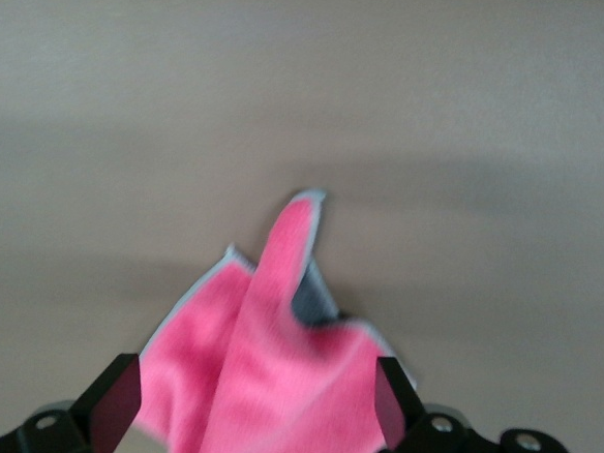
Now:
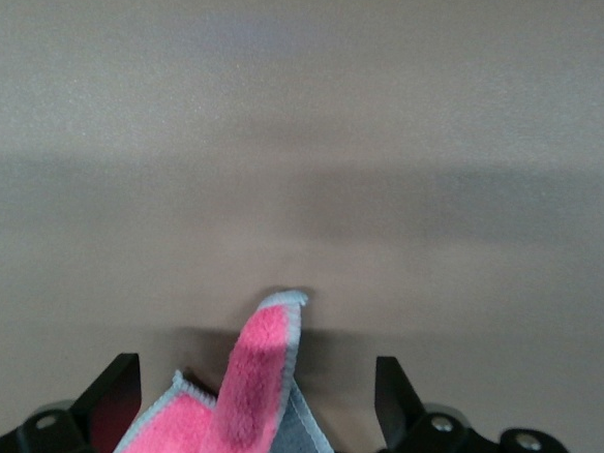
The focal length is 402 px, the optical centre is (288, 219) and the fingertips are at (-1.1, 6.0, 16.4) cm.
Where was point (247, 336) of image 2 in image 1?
[282, 220]
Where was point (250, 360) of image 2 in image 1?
[286, 233]
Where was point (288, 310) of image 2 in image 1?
[312, 202]
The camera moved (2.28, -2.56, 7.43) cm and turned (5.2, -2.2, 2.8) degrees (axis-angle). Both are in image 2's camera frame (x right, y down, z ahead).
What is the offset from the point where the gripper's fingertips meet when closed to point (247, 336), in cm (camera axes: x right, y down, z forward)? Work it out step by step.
Match in image 1: (282, 220)
Lens distortion: small
With the camera's turn undone = (282, 220) rotated by (-5.2, 2.2, -2.8) degrees = (298, 257)
Disparity in y = 257 - 336 = -79 px
Pixels from centre = 257 - 219 = 38 px
Depth = (focal length * move down - pixels from centre * move ahead) / disparity = (402 * (-2.56) - 38 * 7.43) / (-79) = (-1029.12 - 282.34) / (-79) = -1311.46 / (-79) = 16.6 cm
Right of the camera = (x - centre x) * depth / focal length = (247 - 288) * 16.6 / 402 = -1.7 cm
Down from the camera = (y - centre y) * depth / focal length = (336 - 219) * 16.6 / 402 = 4.8 cm
From the fingertips = (right, down, depth) - fingertips = (-1.7, 4.8, 16.6) - (-1.1, 6.0, 16.4) = (-0.6, -1.2, 0.2) cm
If I closed now, would that point be between the fingertips? maybe
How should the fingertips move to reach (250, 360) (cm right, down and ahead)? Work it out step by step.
Match in image 1: (286, 233)
Lens distortion: small
With the camera's turn undone = (286, 233) rotated by (-5.2, 2.2, -2.8) degrees = (303, 269)
Disparity in y = 269 - 360 = -91 px
Pixels from centre = 269 - 219 = 50 px
Depth = (focal length * move down - pixels from centre * move ahead) / disparity = (402 * (-2.56) - 50 * 7.43) / (-91) = (-1029.12 - 371.5) / (-91) = -1400.62 / (-91) = 15.4 cm
Right of the camera = (x - centre x) * depth / focal length = (250 - 288) * 15.4 / 402 = -1.5 cm
Down from the camera = (y - centre y) * depth / focal length = (360 - 219) * 15.4 / 402 = 5.4 cm
From the fingertips = (right, down, depth) - fingertips = (-1.5, 5.4, 15.4) - (-1.1, 6.0, 16.4) = (-0.4, -0.6, -1.0) cm
If I closed now, would that point be between the fingertips? yes
